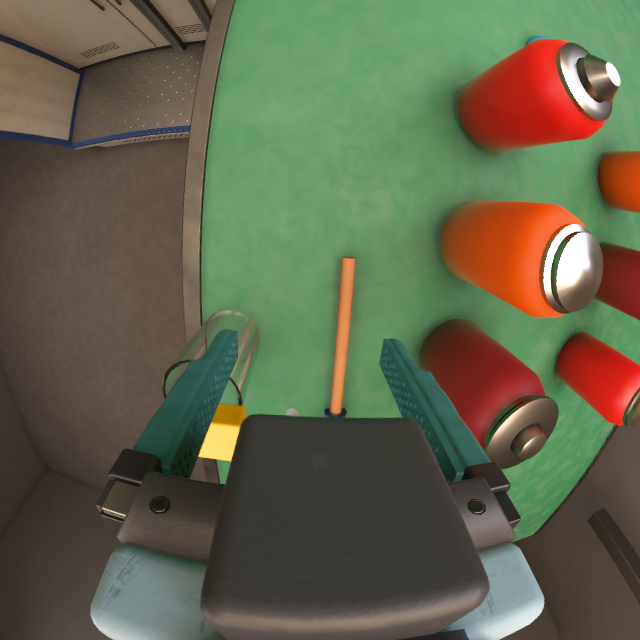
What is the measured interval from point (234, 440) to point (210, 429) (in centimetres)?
2.2

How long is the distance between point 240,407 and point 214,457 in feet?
0.171

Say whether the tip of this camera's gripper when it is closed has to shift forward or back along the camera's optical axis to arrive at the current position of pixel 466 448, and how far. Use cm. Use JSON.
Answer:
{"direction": "back", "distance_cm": 8.5}

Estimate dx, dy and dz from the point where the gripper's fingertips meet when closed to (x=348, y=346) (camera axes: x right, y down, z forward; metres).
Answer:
(0.041, 0.018, 0.210)

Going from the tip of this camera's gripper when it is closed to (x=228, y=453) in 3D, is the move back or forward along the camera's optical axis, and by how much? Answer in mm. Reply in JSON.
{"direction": "forward", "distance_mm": 64}

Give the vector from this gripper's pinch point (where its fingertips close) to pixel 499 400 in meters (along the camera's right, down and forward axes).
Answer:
(0.162, 0.054, 0.057)

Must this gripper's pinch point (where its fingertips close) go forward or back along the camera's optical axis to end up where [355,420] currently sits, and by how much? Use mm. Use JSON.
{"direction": "back", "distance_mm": 119}

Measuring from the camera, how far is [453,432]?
0.091 m

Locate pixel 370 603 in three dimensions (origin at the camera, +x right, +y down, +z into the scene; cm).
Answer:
(0.5, 2.7, 2.0)

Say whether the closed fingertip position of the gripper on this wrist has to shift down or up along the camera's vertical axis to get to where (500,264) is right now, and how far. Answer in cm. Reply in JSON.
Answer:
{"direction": "up", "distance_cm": 6.1}

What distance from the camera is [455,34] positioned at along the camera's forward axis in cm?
23.4

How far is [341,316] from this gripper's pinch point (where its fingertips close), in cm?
18.3

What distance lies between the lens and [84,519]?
1.298m

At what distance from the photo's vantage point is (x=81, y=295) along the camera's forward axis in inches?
43.28

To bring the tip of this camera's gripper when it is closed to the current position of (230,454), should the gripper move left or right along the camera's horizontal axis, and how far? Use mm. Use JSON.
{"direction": "left", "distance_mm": 71}

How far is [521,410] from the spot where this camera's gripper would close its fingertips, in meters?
0.185

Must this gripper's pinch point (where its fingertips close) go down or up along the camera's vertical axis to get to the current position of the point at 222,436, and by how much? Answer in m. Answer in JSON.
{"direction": "down", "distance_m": 0.079}

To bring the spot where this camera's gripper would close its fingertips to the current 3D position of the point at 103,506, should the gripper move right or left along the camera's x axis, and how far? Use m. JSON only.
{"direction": "left", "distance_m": 0.046}

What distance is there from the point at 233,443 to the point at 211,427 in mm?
23

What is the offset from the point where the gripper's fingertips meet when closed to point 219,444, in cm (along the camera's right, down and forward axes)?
(-7.8, 8.8, 6.0)
